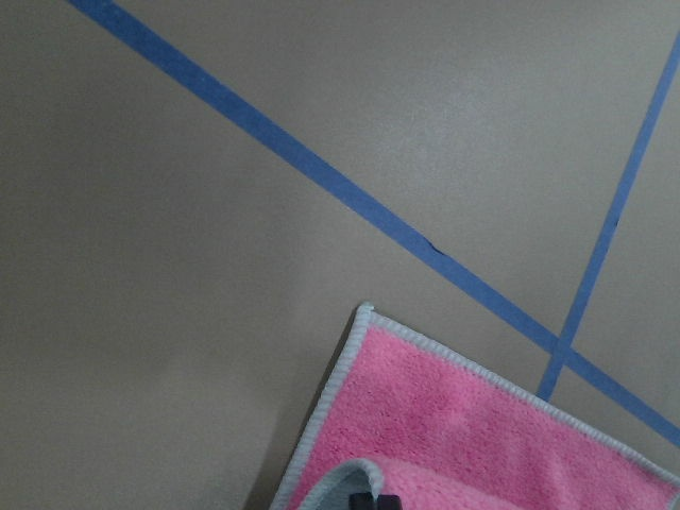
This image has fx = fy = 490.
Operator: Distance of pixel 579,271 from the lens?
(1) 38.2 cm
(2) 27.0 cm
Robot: 2
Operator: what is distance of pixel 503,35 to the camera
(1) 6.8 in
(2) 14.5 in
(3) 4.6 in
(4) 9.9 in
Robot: 4
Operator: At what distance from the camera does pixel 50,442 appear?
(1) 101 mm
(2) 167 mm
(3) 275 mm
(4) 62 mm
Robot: 2
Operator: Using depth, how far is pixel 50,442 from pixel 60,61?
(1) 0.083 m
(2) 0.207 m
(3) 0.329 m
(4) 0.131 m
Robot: 4
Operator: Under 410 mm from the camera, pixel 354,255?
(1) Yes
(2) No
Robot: 1
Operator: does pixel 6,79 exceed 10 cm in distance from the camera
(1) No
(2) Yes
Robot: 2
